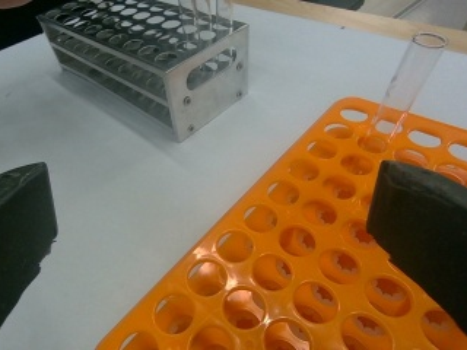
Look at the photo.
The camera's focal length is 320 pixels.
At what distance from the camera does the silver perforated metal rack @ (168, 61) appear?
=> approx. 26 centimeters
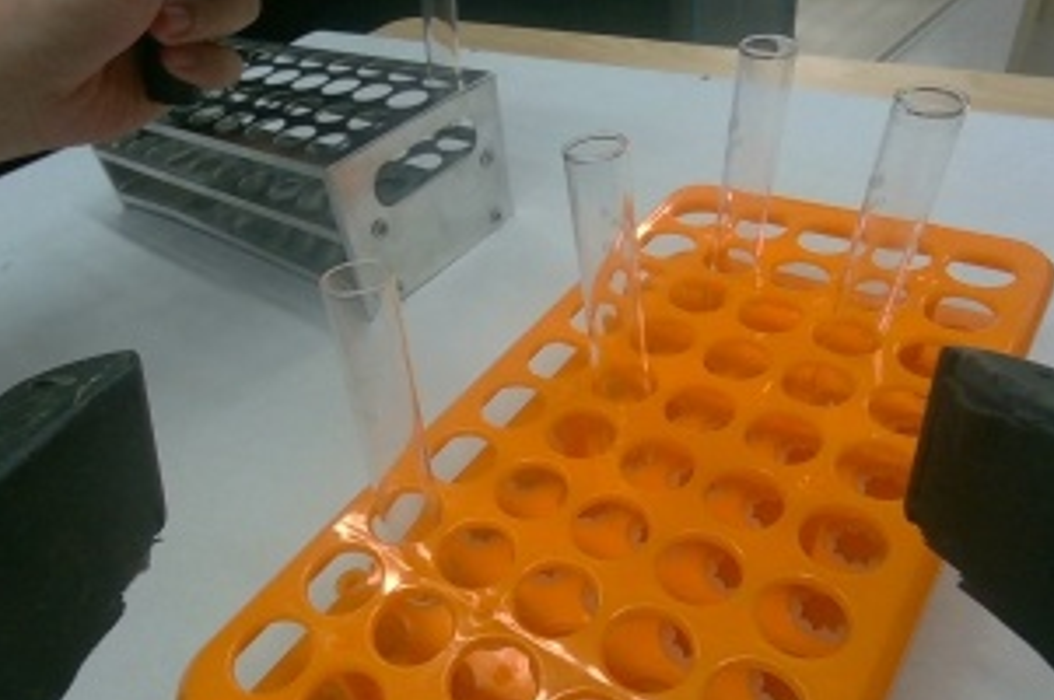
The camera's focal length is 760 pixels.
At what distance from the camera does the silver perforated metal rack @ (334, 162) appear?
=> approx. 30 centimeters
